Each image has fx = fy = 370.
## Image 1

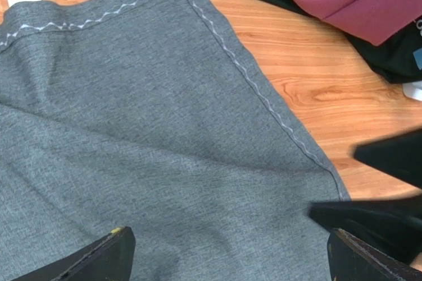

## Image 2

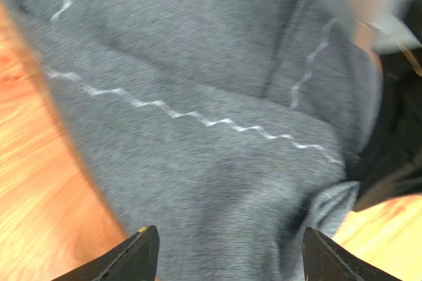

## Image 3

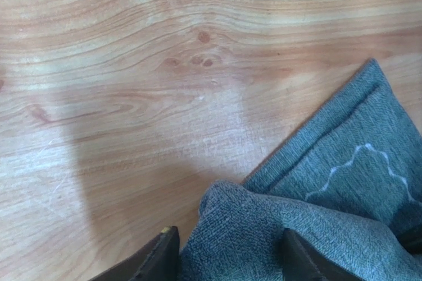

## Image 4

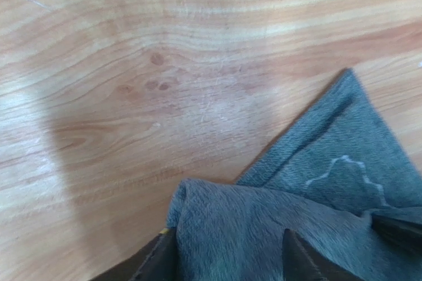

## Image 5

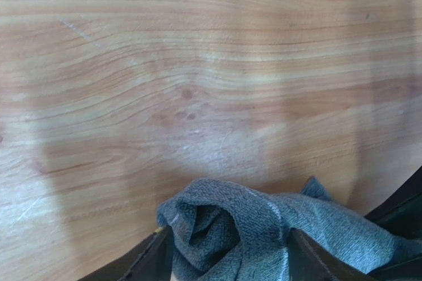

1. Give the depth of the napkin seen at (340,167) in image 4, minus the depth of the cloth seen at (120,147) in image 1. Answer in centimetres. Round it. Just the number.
-17
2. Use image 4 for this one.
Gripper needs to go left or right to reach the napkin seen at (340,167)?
right
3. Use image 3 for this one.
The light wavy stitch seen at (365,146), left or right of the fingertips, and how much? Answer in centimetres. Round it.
right: 7
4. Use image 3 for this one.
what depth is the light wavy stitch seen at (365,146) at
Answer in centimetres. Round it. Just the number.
20
